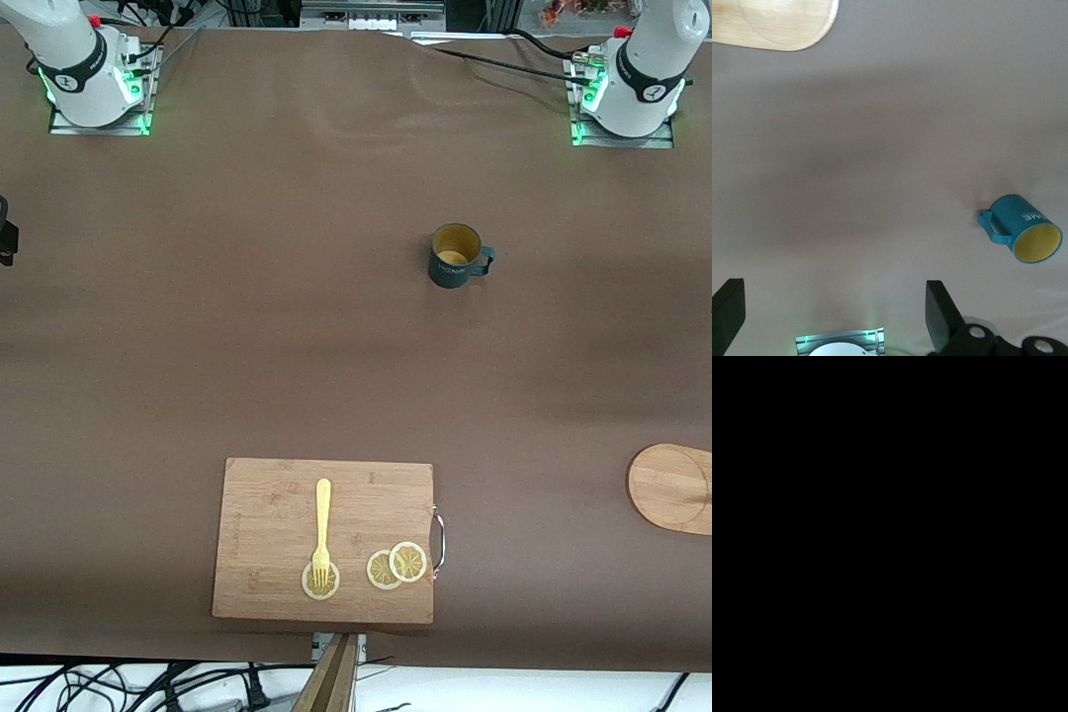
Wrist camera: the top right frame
Query: Tell me if the cup at 1020,232 is wider than 30 millimeters.
Result: Yes.
